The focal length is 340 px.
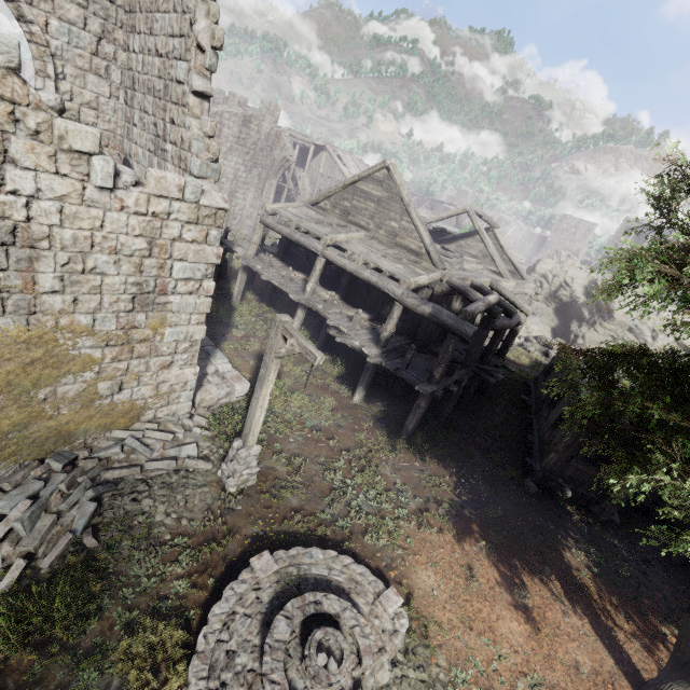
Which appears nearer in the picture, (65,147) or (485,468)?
(65,147)

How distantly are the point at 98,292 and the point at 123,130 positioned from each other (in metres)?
6.24

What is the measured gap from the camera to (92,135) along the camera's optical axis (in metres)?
5.48

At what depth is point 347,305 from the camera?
15977mm

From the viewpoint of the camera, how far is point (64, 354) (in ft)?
22.7

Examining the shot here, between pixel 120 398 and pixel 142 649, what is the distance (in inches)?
198

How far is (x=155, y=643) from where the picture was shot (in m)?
5.70

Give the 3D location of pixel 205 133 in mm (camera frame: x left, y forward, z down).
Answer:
(3119, 7707, -4733)

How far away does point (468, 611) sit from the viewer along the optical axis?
25.5ft

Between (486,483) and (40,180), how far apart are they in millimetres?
13728

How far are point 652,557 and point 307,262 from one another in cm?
1744

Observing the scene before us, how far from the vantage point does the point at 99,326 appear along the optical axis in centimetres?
711

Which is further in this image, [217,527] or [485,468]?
[485,468]

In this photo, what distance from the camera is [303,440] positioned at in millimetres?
11180

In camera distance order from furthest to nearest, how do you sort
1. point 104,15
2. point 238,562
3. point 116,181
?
point 104,15 → point 238,562 → point 116,181

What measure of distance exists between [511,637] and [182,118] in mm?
13605

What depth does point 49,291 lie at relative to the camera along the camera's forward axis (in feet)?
20.4

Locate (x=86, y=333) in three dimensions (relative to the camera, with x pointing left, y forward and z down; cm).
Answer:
(524, 700, -23)

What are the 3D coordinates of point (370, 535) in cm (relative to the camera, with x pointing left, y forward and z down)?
(-64, 867, 478)

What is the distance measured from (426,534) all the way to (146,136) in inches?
508

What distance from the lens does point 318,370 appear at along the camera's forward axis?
15320 mm

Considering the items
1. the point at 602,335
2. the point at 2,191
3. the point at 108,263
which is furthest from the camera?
the point at 602,335

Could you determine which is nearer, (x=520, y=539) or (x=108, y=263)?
(x=108, y=263)
